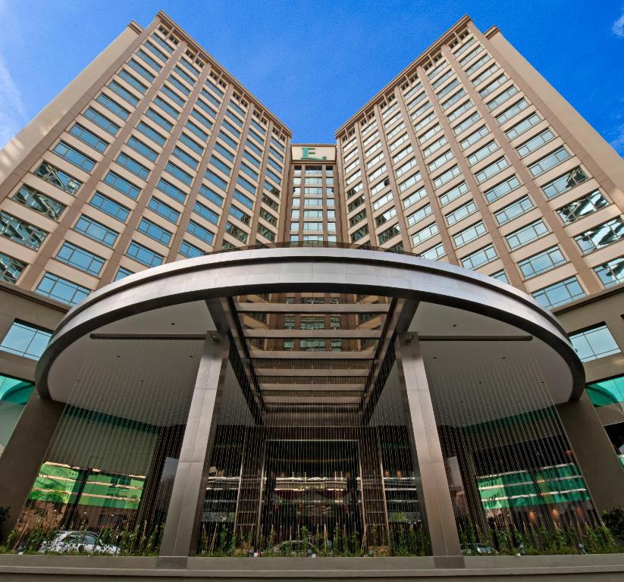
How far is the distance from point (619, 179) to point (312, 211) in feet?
101

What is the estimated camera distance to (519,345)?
48.5 feet

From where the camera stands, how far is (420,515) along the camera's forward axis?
1080 cm

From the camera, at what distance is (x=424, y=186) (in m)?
35.1

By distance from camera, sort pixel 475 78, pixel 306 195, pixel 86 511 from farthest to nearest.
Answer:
pixel 306 195, pixel 475 78, pixel 86 511

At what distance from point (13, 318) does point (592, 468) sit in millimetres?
27487

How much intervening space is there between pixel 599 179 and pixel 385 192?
19.8 meters

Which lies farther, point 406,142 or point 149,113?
point 406,142

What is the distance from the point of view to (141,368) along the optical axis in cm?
1680

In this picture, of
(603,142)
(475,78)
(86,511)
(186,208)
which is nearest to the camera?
(86,511)

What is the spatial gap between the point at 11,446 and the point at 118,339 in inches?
299

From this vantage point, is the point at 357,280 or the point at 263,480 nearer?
the point at 357,280

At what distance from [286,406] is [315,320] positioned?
8.91m

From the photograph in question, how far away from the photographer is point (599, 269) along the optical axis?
20469mm

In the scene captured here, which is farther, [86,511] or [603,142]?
[603,142]

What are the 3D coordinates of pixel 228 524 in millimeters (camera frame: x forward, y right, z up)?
(19359, -4347, -12151)

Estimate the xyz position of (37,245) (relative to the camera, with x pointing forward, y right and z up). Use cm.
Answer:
(2117, -1564, 257)

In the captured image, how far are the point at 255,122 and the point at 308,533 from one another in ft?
152

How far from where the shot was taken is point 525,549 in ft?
33.2

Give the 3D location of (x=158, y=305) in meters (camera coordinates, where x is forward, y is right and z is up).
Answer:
(12.34, -5.09, -0.49)

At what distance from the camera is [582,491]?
16.6 metres

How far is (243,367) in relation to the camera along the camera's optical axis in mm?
16094

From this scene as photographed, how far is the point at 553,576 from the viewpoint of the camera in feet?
28.6
